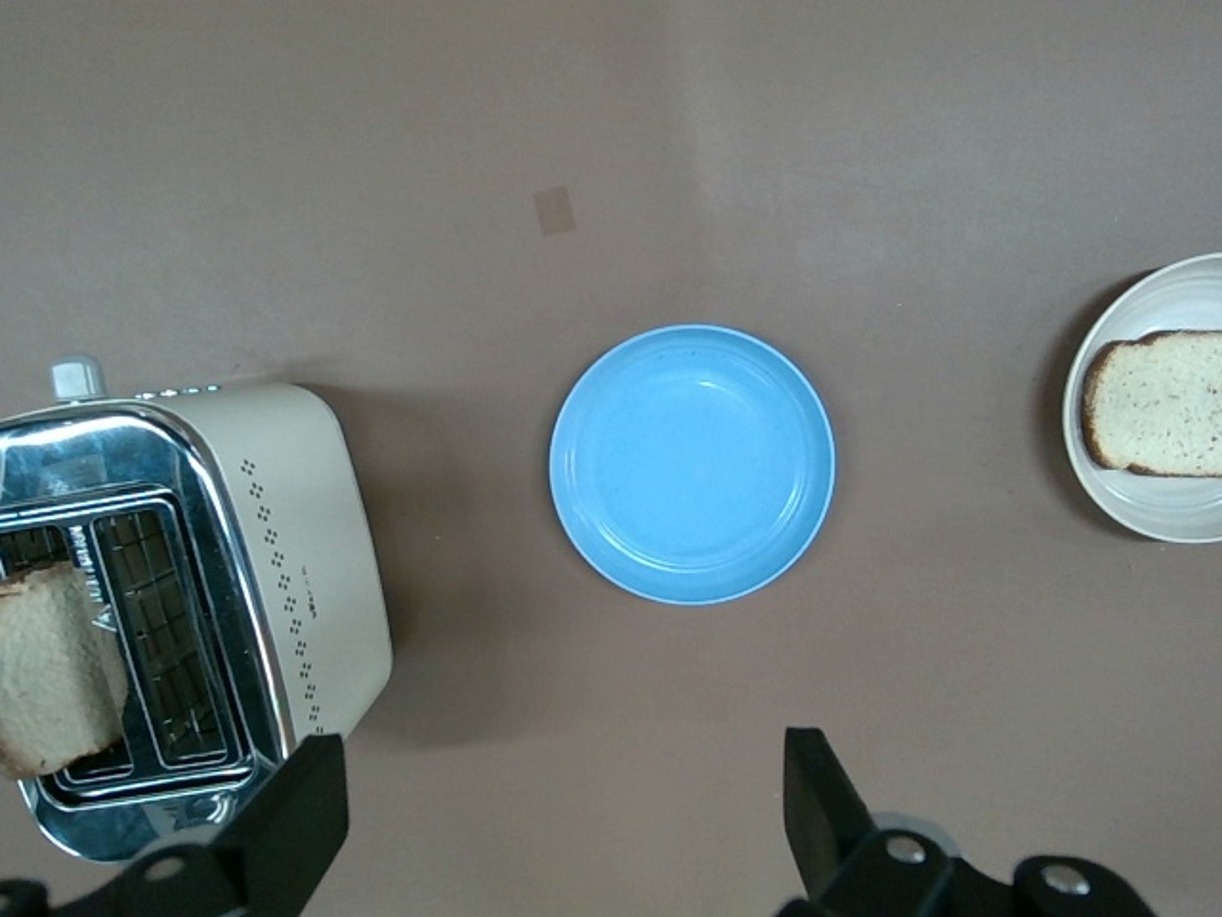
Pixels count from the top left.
**Question:** The toaster would fall on which page of a book spread, left or right, if the image is printed as-is?
(A) right (B) left
**Answer:** B

**Question:** Going by the picture, should the toaster be shifted right or left to make it more off-centre?
(A) left (B) right
**Answer:** A

